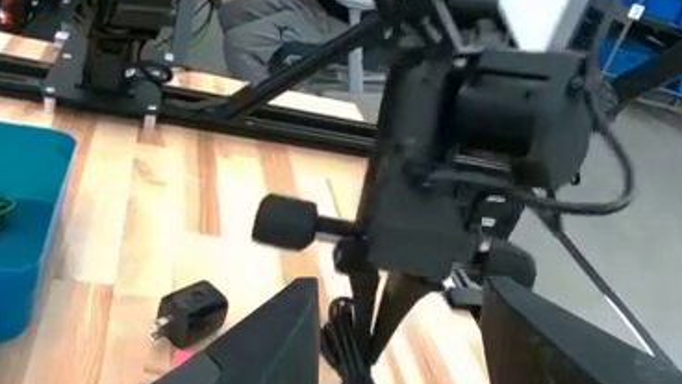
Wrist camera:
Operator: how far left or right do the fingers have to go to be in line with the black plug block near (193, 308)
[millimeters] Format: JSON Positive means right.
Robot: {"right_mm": -123}
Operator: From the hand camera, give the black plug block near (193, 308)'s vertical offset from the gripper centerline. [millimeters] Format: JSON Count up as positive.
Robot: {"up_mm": -160}
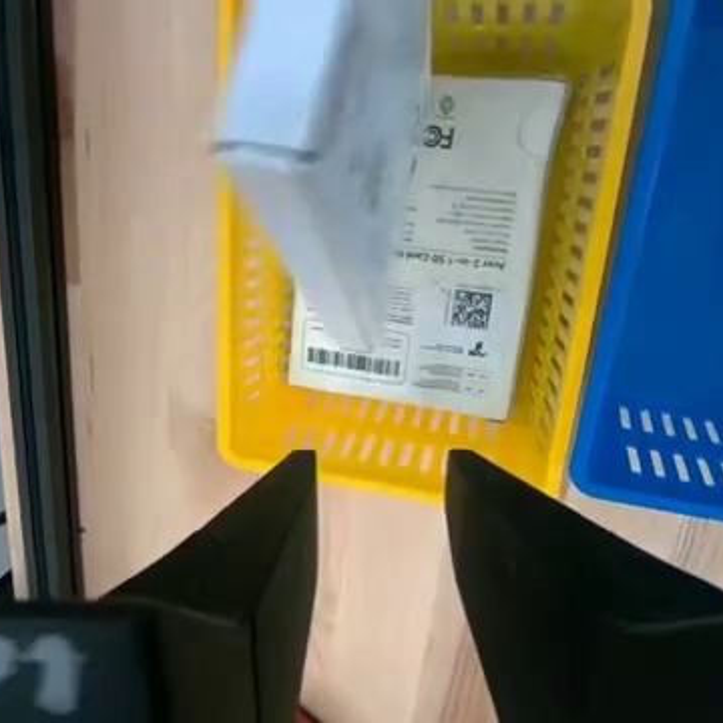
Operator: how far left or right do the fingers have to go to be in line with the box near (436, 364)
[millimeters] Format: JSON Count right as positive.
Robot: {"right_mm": 29}
